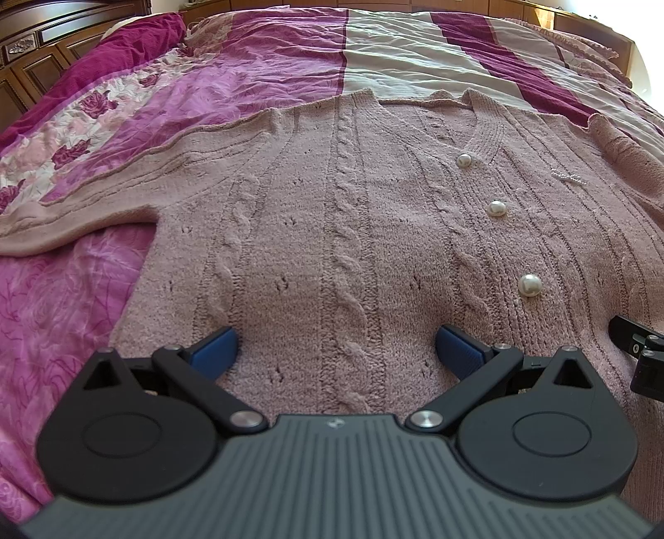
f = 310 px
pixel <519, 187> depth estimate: 8.2 in
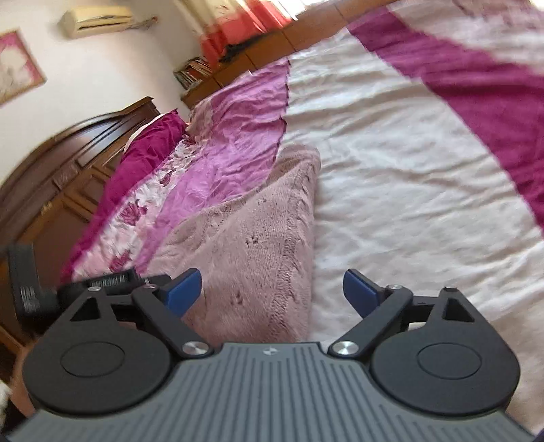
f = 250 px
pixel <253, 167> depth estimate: 19.0 in
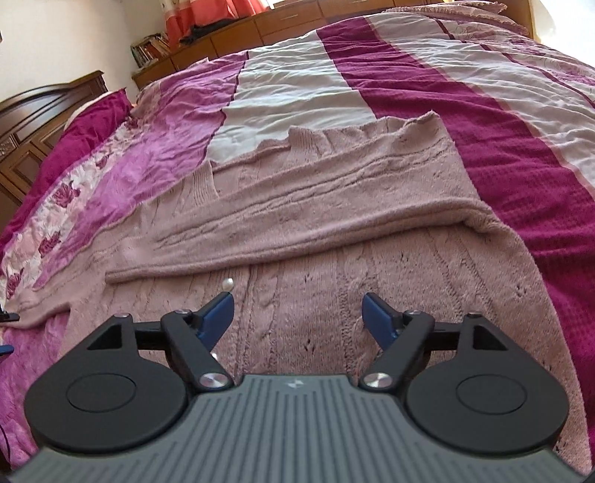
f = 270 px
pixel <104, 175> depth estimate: 25.2 in
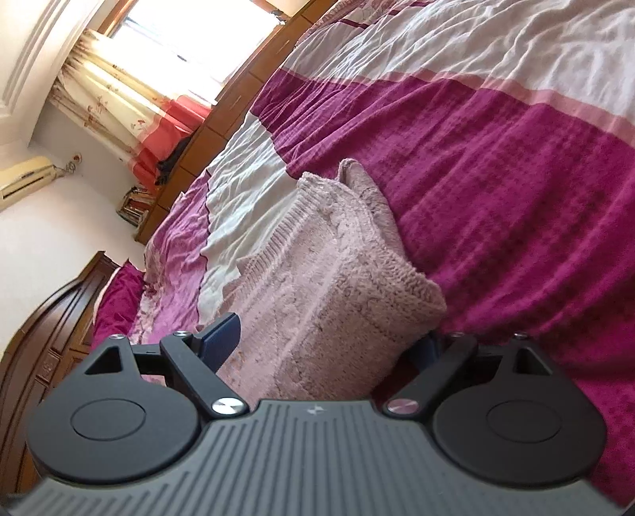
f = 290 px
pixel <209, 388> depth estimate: 2.4 in
